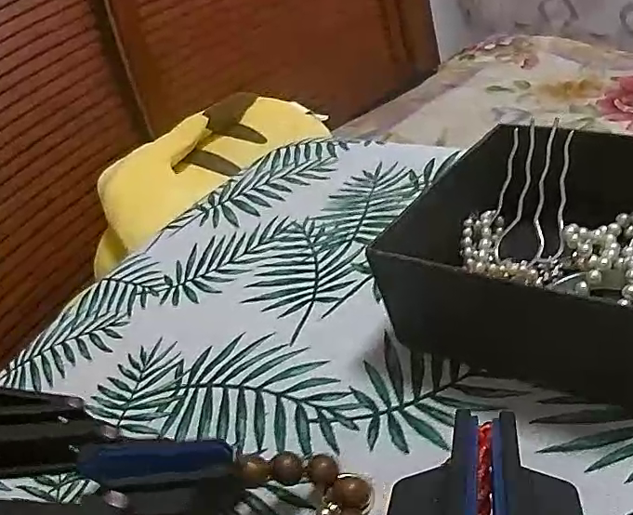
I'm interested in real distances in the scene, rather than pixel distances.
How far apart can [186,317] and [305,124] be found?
1.691 ft

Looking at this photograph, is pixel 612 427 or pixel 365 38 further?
pixel 365 38

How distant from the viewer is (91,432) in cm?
20.3

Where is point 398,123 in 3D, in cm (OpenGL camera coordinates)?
(15.0, 25.9, -108.0)

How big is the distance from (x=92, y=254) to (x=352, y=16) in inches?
30.83

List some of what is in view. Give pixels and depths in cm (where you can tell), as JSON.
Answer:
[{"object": "yellow plush", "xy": [191, 165], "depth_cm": 77.0}, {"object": "black open box", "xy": [534, 341], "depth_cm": 20.4}, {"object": "wooden beads", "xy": [339, 490], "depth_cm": 19.8}, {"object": "red cord bracelet", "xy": [485, 453]}]

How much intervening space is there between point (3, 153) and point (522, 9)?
6.426ft

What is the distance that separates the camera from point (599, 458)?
0.183 metres

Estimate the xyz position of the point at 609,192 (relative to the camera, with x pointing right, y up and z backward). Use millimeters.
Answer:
(152, 36, -272)

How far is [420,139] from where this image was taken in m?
1.048

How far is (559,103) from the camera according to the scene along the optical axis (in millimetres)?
1096

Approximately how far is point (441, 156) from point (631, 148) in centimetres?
17.3

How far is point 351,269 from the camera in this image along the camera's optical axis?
1.107 feet

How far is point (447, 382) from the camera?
0.793 feet

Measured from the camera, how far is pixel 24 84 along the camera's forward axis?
81.9 cm

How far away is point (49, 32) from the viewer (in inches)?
32.58

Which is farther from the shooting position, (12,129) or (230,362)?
(12,129)

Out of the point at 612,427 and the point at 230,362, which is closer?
the point at 612,427
